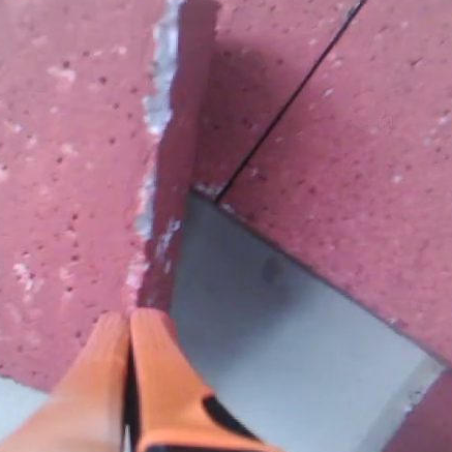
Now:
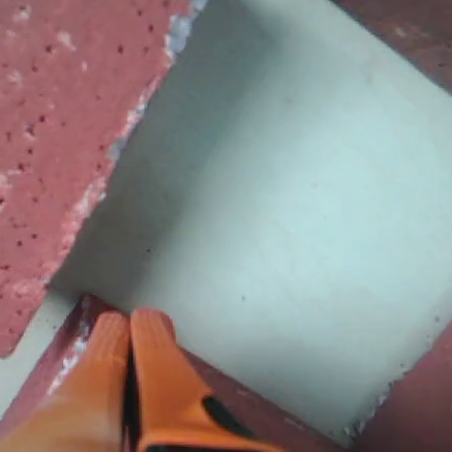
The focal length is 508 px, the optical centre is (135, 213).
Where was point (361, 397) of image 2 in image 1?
out of view
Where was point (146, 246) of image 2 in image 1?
hidden
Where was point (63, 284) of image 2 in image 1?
hidden
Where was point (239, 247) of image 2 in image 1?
hidden
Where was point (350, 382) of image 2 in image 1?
out of view
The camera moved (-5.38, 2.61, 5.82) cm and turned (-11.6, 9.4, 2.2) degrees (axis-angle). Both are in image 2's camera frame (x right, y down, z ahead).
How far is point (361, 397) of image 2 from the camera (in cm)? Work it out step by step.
In image 1: out of view, so can't triangulate
Estimated depth ~ 18.1 cm
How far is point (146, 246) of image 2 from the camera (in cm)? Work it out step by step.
In image 1: hidden, so can't triangulate
Estimated depth ~ 16.9 cm
